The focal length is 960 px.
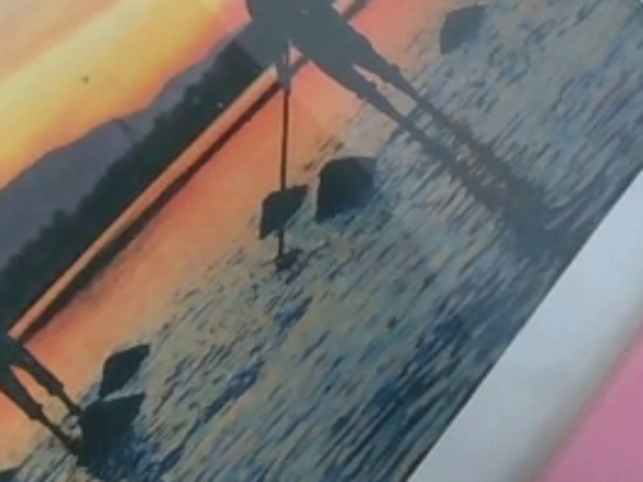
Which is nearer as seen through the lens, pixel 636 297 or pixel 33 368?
pixel 33 368

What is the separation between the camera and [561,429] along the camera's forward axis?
245 millimetres

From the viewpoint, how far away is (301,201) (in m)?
0.24

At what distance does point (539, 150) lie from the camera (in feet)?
0.87

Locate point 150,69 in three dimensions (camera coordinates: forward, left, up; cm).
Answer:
(24.5, 4.4, 4.4)

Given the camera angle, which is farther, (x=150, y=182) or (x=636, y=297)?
(x=636, y=297)

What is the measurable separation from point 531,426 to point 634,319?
4.3cm

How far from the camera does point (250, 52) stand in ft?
0.83

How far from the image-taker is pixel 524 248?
0.26 metres

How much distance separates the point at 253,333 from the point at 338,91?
2.73 inches

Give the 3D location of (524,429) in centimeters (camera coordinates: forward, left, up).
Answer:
(24.2, -5.1, -4.7)

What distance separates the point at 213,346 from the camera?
23.1 cm

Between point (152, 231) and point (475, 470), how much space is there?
0.325 feet

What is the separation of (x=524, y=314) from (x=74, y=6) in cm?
14.0

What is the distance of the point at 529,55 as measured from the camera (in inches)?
10.73

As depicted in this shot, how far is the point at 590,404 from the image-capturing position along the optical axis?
249 millimetres

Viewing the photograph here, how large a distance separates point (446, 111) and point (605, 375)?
0.08 m

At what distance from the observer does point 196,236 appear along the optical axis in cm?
23.7

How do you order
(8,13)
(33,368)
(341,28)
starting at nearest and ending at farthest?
(33,368)
(8,13)
(341,28)

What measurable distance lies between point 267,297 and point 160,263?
2.8cm

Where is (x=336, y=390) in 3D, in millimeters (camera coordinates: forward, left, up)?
(233, -3, -36)

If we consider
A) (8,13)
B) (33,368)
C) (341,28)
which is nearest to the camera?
(33,368)
